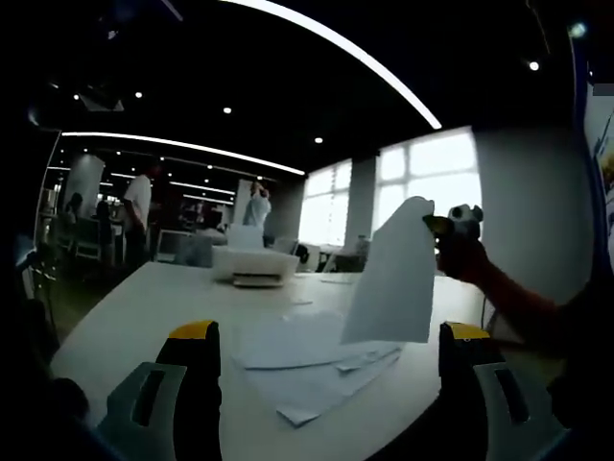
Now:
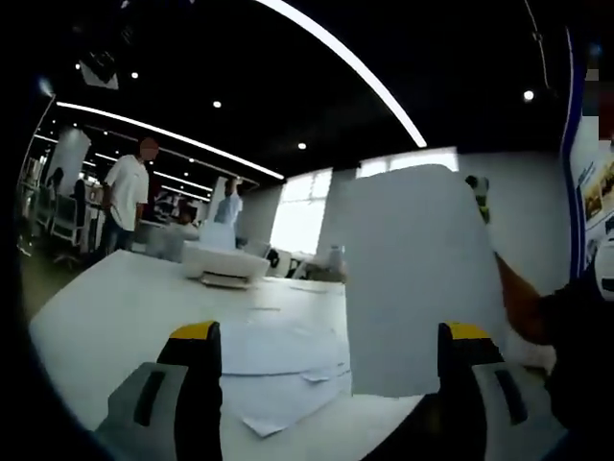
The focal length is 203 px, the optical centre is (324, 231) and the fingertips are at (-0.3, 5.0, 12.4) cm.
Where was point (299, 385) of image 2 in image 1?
[332, 375]
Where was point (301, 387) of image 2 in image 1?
[333, 376]
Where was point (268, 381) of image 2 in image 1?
[300, 373]
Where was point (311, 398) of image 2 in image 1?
[343, 386]
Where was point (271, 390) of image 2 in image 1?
[303, 381]
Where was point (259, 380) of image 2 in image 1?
[291, 372]
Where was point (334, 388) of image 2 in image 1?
[366, 376]
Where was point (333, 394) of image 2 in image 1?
[365, 381]
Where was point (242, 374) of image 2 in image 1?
[275, 367]
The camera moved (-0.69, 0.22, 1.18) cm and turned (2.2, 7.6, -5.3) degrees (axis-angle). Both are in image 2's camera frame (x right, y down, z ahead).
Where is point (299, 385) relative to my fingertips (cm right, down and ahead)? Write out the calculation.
Same point in image 1: (332, 375)
Lens distortion: too large to triangulate
Depth ≈ 26.7 cm
Right of the camera ≈ -4.1 cm
Down from the camera ≈ 26.0 cm
From the fingertips = (right, down, depth) − fingertips = (-4.1, 26.0, 26.7) − (-0.3, 5.0, 12.4) = (-3.8, 21.0, 14.3) cm
Would the fingertips close on that exact spot? no
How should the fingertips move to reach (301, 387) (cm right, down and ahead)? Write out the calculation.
Same point in image 1: (333, 376)
Lens distortion: too large to triangulate
Depth ≈ 26.1 cm
Right of the camera ≈ -3.7 cm
Down from the camera ≈ 25.9 cm
From the fingertips = (right, down, depth) − fingertips = (-3.7, 25.9, 26.1) − (-0.3, 5.0, 12.4) = (-3.4, 20.9, 13.7) cm
Would the fingertips close on that exact spot? no
